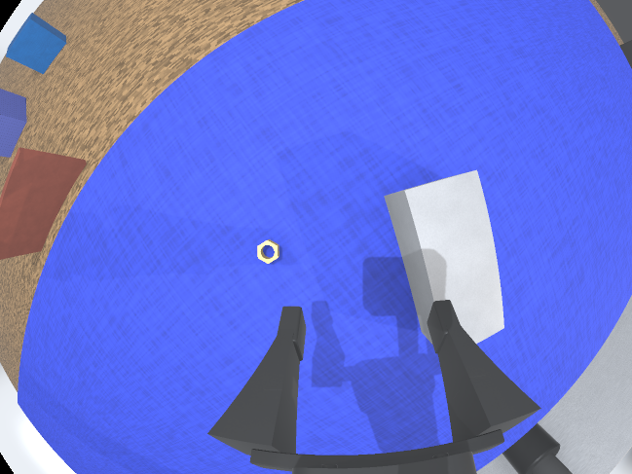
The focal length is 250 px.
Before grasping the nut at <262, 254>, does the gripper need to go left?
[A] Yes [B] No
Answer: [A]
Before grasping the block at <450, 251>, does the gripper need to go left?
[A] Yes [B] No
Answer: [B]
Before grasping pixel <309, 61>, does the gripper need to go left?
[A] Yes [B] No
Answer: [A]
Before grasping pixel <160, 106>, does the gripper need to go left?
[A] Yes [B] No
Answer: [A]
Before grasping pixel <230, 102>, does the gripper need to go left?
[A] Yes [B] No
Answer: [A]
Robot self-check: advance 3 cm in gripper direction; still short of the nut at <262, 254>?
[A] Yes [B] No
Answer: [A]
